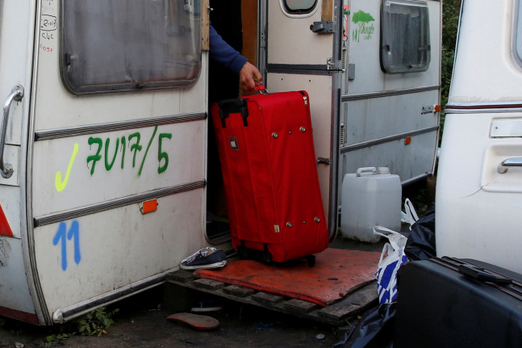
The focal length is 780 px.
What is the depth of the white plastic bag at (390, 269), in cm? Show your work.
Edge pixels: (385, 227), (389, 303)
Real span across the line of sight ~ 35.2 cm
Span in pixels = sqrt((389 - 385)**2 + (303 - 227)**2) = 76 px
Depth = focal length * real span / span in pixels = 780 * 35.2 / 76 = 361.3 cm
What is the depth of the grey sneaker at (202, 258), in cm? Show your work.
Edge pixels: (180, 261), (226, 258)
Real span across the line of sight ~ 27.9 cm
Span in pixels = sqrt((226 - 180)**2 + (261 - 258)**2) = 46 px
Depth = focal length * real span / span in pixels = 780 * 27.9 / 46 = 473.1 cm
